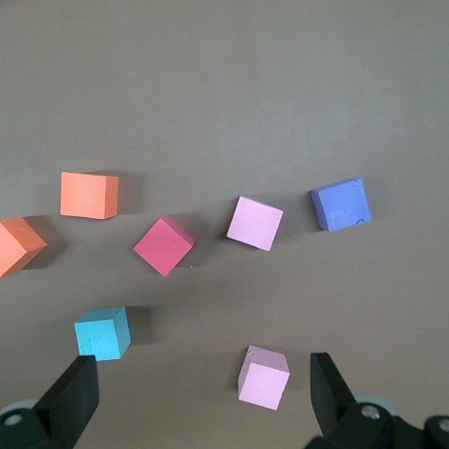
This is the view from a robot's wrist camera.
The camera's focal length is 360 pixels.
**Locate the pink block at <265, 371> first; is the orange block at <88, 195> on its left or right side in the image?**
left

**In relation to the orange block at <88, 195>, is the cube at <11, 243> right or left in the image?**
left

**The light blue block at <341, 201> is where the cube at <11, 243> has to end up. Which way does it move, left or right?**
right

**With fingers that open to 3.7 cm, is the orange block at <88, 195> narrow enough for the gripper to close around it? Answer yes or no.**
no

